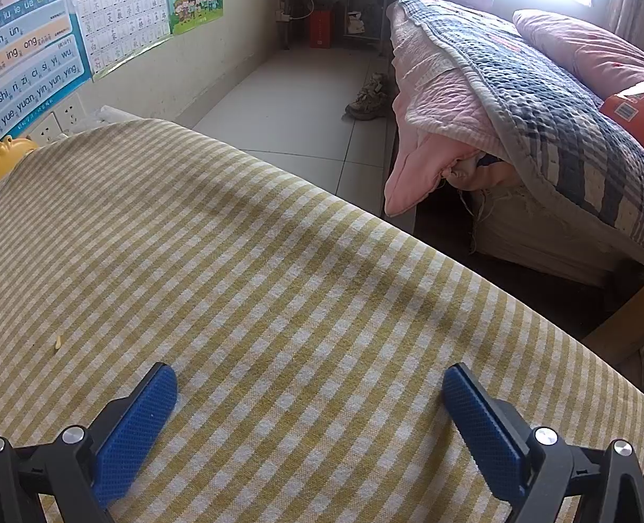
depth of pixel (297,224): 5.6 inches
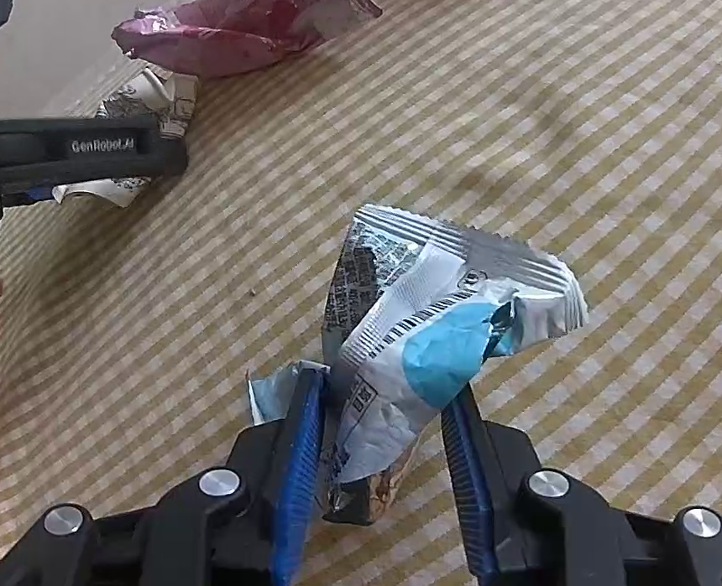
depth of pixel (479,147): 7.0 inches
